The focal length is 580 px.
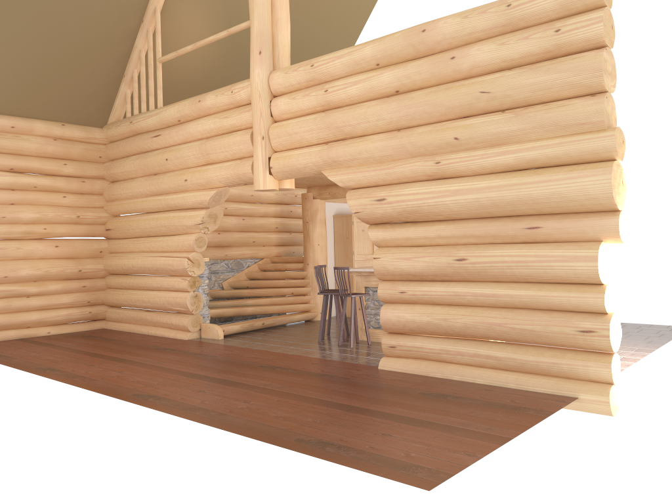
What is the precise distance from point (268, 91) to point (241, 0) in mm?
4773

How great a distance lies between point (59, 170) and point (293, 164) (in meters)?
5.95

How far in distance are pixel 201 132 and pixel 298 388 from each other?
5.65 meters

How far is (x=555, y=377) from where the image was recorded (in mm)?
6369

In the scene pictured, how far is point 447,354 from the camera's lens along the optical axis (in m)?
7.19

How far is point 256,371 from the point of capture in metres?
7.85

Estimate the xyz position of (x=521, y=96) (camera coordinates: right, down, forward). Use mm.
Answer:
(2090, -1757, 6560)

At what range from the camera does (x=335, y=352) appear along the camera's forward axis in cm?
913

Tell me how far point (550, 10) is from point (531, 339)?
3.63 metres

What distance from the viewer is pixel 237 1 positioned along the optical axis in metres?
12.8

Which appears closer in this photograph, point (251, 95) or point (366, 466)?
point (366, 466)

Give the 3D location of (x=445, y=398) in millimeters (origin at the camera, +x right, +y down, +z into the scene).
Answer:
(1163, 1561, 6193)

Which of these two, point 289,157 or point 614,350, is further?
point 289,157

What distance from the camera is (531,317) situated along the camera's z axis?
6498mm

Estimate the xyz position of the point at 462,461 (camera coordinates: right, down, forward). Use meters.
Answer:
(0.96, 1.58, 4.38)

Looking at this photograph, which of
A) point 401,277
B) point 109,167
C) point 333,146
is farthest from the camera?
point 109,167

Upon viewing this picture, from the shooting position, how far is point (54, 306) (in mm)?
12015

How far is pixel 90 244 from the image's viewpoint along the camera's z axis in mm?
12609

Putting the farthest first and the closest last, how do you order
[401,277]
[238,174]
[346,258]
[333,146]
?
[346,258]
[238,174]
[333,146]
[401,277]

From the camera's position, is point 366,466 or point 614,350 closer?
point 366,466

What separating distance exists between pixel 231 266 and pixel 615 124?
8.99m

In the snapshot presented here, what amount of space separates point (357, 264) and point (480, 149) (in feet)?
22.9

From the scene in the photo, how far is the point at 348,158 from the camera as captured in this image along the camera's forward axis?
8.20 meters
